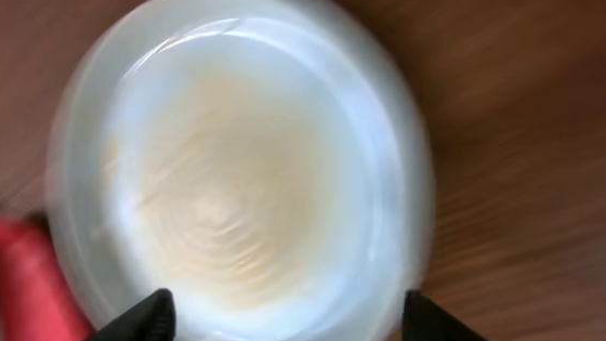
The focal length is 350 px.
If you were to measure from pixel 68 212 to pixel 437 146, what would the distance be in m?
0.200

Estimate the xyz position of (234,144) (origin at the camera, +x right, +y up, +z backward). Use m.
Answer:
(-0.031, 0.012, -0.157)

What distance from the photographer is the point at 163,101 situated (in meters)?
0.166

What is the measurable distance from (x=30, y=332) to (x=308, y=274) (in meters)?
0.209

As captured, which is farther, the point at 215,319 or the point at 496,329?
the point at 215,319

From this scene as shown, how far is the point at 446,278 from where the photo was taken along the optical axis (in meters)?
0.139

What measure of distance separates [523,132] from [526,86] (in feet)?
0.053

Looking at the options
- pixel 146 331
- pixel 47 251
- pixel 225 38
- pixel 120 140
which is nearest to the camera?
pixel 146 331

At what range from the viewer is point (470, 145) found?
133 millimetres

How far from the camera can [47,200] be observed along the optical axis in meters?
0.214

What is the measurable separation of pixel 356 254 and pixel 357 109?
0.190 feet

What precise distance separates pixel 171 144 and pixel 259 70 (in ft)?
0.188

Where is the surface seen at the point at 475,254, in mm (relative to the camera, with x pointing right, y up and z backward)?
(65, -32, -135)

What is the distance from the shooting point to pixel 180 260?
17.4 cm

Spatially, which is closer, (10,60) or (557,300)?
(557,300)

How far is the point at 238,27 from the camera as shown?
0.146m

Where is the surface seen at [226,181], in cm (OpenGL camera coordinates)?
(-3.5, -0.5, -16.0)

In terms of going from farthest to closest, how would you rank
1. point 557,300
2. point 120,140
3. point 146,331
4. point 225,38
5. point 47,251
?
1. point 47,251
2. point 120,140
3. point 225,38
4. point 557,300
5. point 146,331

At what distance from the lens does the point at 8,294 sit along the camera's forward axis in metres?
0.226

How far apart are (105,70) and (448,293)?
19.0cm

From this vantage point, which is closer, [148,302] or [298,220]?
[148,302]

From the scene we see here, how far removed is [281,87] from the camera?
14.6cm

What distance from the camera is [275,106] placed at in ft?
0.485
